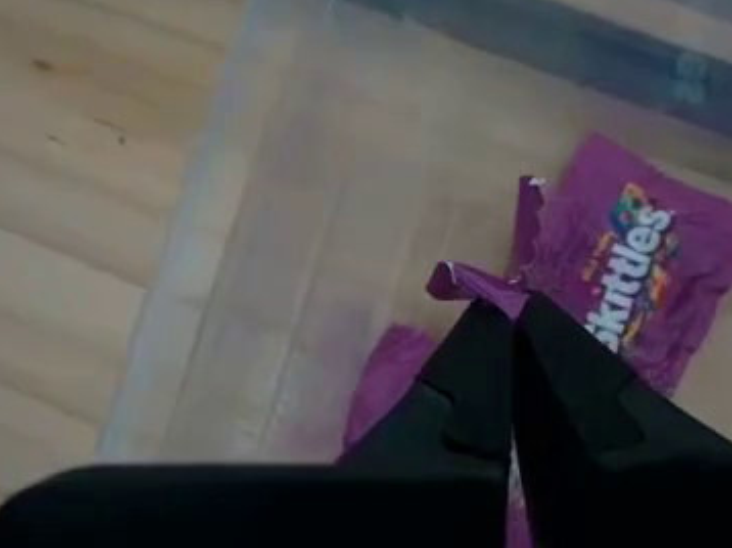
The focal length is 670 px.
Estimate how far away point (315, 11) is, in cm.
10.9
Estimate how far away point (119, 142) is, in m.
0.259
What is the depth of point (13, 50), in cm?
26.4
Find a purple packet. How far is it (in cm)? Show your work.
Location: (647, 285)
Edge pixels: (543, 203), (716, 308)
Apparent span = sqrt((716 - 543)**2 + (308 - 203)**2) = 202 px
Real span ~ 7.2 cm
Depth = focal length * real span / apparent span = 670 * 7.2 / 202 = 23.9 cm
